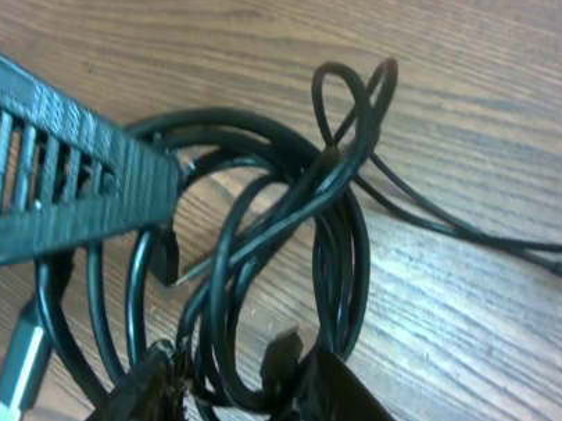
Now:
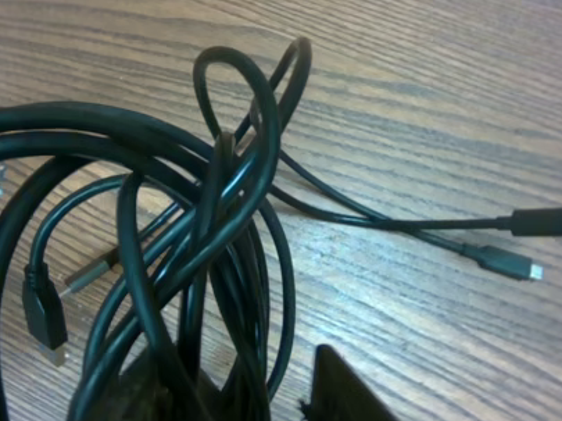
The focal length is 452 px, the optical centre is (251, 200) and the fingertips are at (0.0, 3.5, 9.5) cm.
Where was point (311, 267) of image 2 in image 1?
[400, 269]
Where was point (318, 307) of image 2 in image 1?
[404, 307]
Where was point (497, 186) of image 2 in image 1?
out of view
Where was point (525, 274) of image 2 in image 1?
out of view
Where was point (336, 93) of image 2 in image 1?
[430, 109]
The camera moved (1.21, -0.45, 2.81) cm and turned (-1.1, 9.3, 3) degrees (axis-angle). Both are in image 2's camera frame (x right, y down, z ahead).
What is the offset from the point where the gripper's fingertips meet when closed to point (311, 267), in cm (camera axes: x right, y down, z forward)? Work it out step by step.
Same point in image 1: (400, 269)
Lens distortion: small
Without the rotation = (400, 269) rotated by (1.1, -9.3, -3) degrees = (325, 252)
Disparity in y = 252 − 267 = -15 px
Pixels from centre = 252 − 200 = 52 px
Depth = (focal length × move down − pixels from centre × move ahead) / disparity = (452 × (-0.45) − 52 × 2.81) / (-15) = (-203.4 − 146.12) / (-15) = -349.52 / (-15) = 23.3 cm
Right of the camera = (x − centre x) × depth / focal length = (311 − 251) × 23.3 / 452 = 3.1 cm
Down from the camera = (y − centre y) × depth / focal length = (267 − 200) × 23.3 / 452 = 3.5 cm
Offset = (right, down, depth) − fingertips = (3.1, 3.5, 23.3) − (0.0, 3.5, 9.5) = (3.1, 0.0, 13.8) cm
Between the fingers? no
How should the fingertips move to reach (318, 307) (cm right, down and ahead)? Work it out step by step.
Same point in image 1: (404, 307)
Lens distortion: small
Without the rotation = (404, 307) rotated by (1.1, -9.3, -3) degrees = (330, 288)
Disparity in y = 288 − 307 = -19 px
Pixels from centre = 288 − 200 = 88 px
Depth = (focal length × move down − pixels from centre × move ahead) / disparity = (452 × (-0.45) − 88 × 2.81) / (-19) = (-203.4 − 247.28) / (-19) = -450.68 / (-19) = 23.7 cm
Right of the camera = (x − centre x) × depth / focal length = (318 − 251) × 23.7 / 452 = 3.5 cm
Down from the camera = (y − centre y) × depth / focal length = (307 − 200) × 23.7 / 452 = 5.6 cm
Offset = (right, down, depth) − fingertips = (3.5, 5.6, 23.7) − (0.0, 3.5, 9.5) = (3.5, 2.1, 14.2) cm
Between the fingers? no
